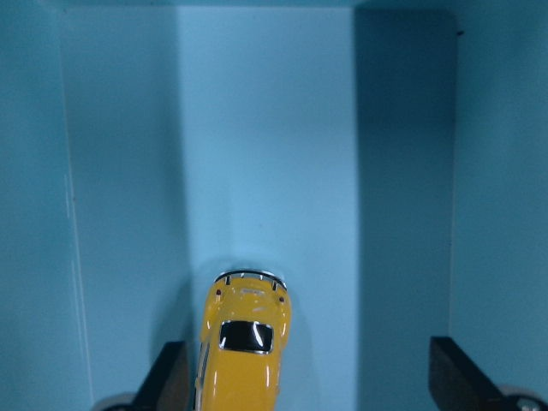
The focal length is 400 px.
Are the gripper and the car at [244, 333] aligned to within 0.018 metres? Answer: No.
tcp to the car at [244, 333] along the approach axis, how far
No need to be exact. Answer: 0.04 metres from the fingertips.
